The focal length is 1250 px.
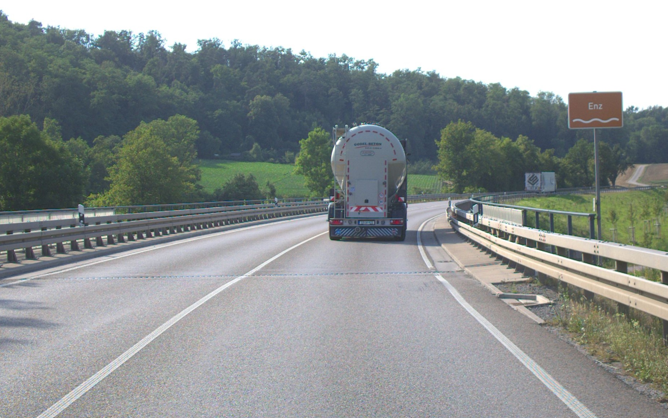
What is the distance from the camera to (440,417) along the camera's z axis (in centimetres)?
850

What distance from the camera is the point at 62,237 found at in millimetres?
27757

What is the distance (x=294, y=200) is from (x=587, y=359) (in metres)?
63.9

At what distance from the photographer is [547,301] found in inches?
702

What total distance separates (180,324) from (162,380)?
167 inches

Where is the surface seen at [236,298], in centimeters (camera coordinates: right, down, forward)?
(-138, 125, 1756)

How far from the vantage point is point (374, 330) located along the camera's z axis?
44.4ft

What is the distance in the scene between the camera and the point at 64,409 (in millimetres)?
8604

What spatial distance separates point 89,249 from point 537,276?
12.9 meters

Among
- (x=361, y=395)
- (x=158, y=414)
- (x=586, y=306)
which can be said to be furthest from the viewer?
(x=586, y=306)

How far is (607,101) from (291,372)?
11.9m

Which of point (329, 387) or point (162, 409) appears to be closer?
point (162, 409)

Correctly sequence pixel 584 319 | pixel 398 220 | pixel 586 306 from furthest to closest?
pixel 398 220 > pixel 586 306 > pixel 584 319

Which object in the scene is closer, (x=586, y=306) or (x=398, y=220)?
(x=586, y=306)

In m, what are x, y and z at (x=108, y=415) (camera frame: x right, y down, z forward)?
(-1.51, 1.37, 8.35)

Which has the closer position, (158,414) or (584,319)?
(158,414)

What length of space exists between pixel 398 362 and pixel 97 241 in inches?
890

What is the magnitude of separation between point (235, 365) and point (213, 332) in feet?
7.96

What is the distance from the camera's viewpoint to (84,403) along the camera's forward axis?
8.82 m

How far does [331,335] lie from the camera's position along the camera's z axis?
42.8ft

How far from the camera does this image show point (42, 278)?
2112cm

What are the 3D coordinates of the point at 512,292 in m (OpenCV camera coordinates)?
(2.67, 1.24, 18.67)

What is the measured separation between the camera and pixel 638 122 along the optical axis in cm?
2034
